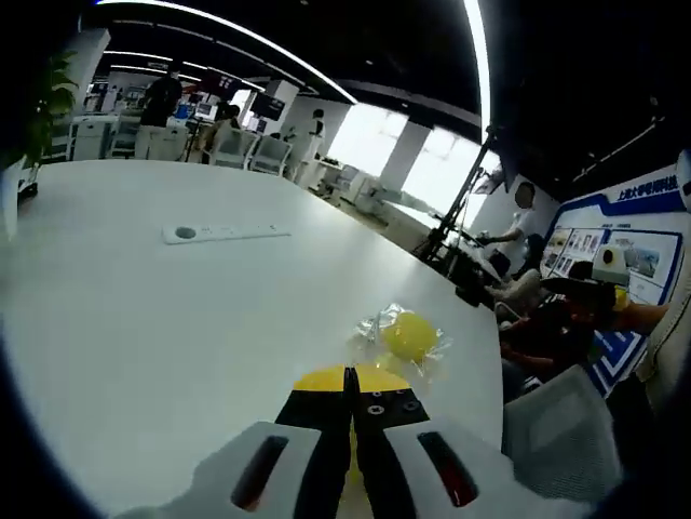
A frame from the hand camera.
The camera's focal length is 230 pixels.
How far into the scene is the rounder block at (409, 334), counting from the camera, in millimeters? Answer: 303 millimeters
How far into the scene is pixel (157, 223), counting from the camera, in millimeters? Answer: 301 millimeters
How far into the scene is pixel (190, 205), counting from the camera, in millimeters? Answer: 414 millimeters
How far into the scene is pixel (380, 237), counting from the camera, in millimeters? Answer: 868 millimeters
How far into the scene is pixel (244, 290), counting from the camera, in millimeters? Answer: 288 millimeters
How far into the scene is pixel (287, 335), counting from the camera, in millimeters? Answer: 257 millimeters
